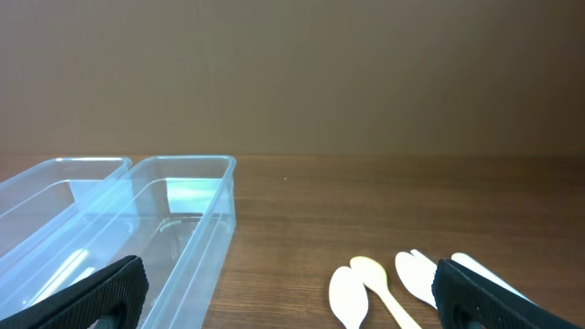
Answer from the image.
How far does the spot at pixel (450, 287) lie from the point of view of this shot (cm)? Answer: ~9 centimeters.
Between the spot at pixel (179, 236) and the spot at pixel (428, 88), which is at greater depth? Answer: The spot at pixel (428, 88).
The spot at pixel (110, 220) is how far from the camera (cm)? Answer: ~37 centimeters.
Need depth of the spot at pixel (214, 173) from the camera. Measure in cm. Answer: ~40 centimeters.
